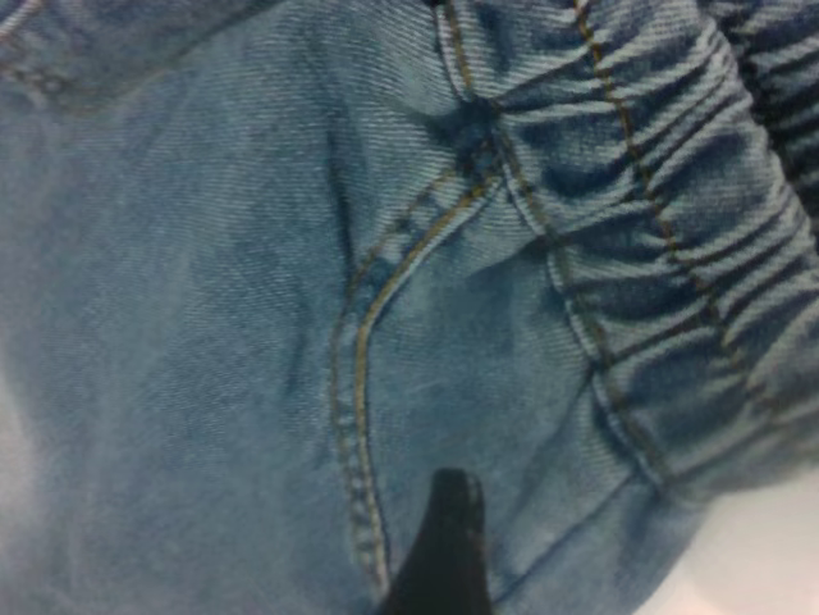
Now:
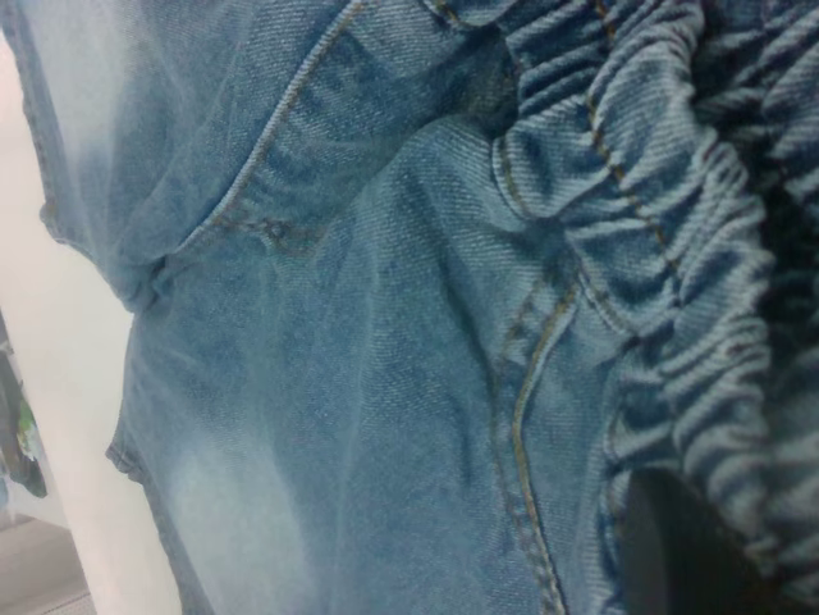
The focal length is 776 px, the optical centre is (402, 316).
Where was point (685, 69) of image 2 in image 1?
out of view
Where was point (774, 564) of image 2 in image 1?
on the gripper
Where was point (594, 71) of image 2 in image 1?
out of view
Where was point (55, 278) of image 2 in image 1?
out of view
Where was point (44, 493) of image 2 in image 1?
out of view
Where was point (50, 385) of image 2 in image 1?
out of view
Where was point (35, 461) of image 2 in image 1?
out of view
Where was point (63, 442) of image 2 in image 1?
out of view
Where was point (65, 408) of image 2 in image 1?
out of view
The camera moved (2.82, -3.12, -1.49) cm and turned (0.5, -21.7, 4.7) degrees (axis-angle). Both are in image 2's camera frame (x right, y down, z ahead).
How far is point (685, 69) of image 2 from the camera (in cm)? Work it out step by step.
In image 1: out of view, so can't triangulate
Estimated depth ~ 12.8 cm
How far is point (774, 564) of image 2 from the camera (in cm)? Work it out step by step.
In image 1: it moves with the camera, so can't triangulate
Estimated depth ~ 11.6 cm
